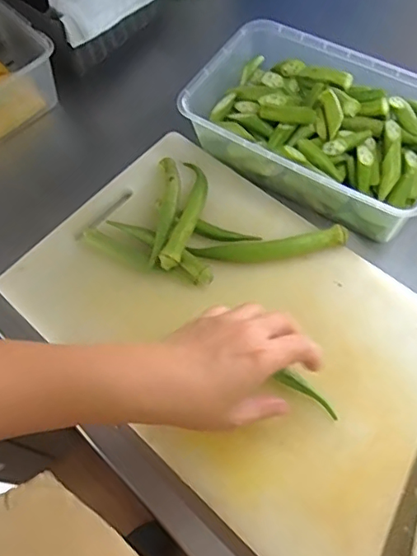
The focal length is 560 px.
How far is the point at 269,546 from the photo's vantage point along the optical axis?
413 mm

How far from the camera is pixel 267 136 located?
1.797ft

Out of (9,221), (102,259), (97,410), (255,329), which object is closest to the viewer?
(97,410)

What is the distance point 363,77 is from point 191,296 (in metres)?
0.283

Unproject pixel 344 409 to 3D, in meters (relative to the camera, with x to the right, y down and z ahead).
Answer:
(0.109, 0.105, 0.450)

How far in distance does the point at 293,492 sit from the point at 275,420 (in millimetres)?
53

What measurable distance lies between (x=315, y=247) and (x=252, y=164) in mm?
113

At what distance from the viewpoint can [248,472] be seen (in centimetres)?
43.2

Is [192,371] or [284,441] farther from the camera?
[284,441]

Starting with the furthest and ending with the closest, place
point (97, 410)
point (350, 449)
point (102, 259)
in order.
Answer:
point (102, 259) > point (350, 449) > point (97, 410)

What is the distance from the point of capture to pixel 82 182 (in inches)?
29.29

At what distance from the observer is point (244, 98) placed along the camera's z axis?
57.0 cm

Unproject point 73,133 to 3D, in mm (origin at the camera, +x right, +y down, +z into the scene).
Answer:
(-169, -181, 686)

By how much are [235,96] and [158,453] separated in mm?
357

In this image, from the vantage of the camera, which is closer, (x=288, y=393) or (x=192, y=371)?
(x=192, y=371)

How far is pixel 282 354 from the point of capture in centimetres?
38.6

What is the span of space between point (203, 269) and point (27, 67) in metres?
0.285

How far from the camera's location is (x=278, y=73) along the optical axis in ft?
1.912

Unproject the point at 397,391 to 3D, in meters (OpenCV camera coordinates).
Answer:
(0.153, 0.092, 0.456)

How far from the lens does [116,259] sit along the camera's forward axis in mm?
518

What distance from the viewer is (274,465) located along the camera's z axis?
0.436 metres

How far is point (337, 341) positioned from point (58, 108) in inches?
16.40

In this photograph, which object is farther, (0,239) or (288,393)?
(0,239)
